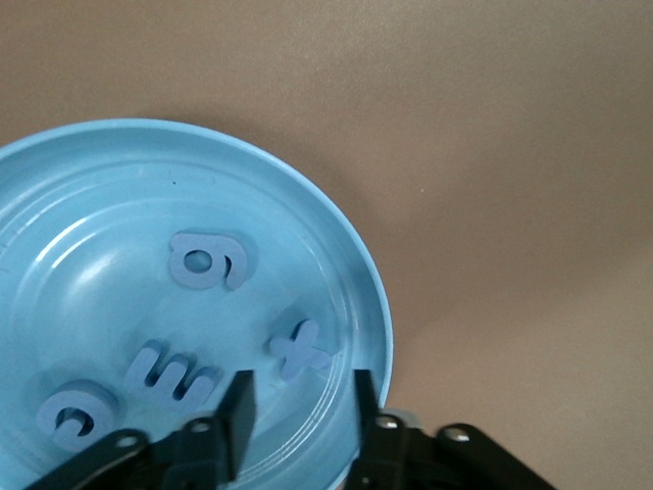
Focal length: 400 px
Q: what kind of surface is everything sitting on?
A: a plain tan surface
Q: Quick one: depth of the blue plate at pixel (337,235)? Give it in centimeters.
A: 16.7
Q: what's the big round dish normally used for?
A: it's normally used for holding or serving food.
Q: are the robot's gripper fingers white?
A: no, the gripper fingers are black.
